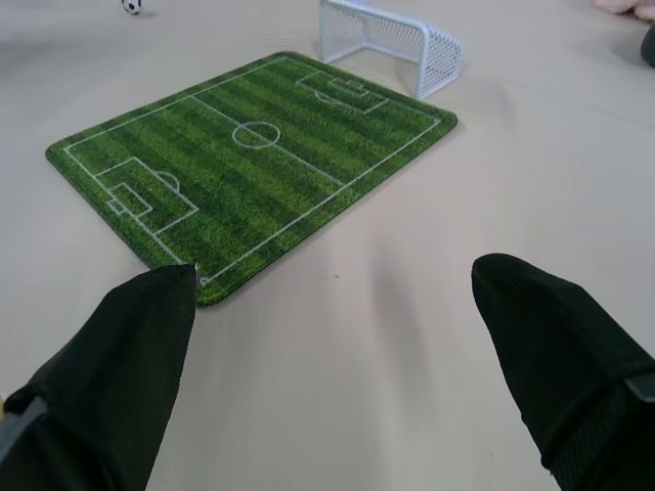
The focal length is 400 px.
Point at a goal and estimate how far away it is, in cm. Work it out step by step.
Pixel: (387, 43)
Opposite edges: (319, 21), (457, 75)
Apparent span = √((457 - 319)² + (75 - 21)²) = 148 px
Physical span ≈ 13.1 cm
Depth = focal length × physical span / apparent span = 400 × 13.1 / 148 = 35.4 cm
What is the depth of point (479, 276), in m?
0.092
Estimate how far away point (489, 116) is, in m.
0.306
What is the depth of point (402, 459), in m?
0.143
